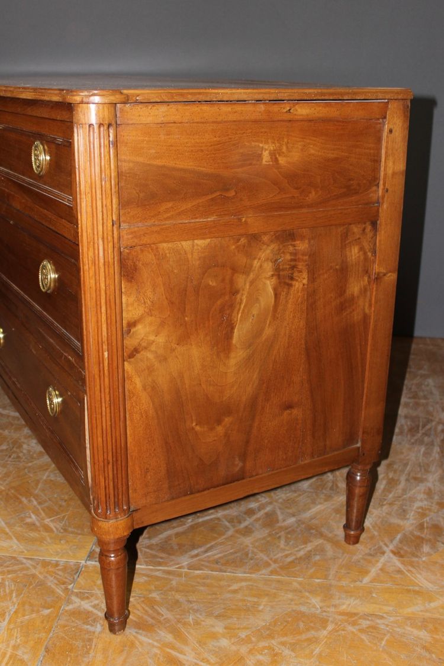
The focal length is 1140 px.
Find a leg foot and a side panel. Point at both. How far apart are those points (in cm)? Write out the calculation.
Leg foot: pixel (114, 581), depth ≈ 193.8 cm
Side panel: pixel (244, 355), depth ≈ 194.3 cm
Gap across the image ≈ 44.2 cm
Depth gap = 194.3 - 193.8 = 0.5 cm
Distance = √(gap across the image² + depth gap²) = √(44.2² + 0.5²) = 44.2 cm
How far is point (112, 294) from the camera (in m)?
1.780
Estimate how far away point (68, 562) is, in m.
2.159
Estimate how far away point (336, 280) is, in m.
1.990
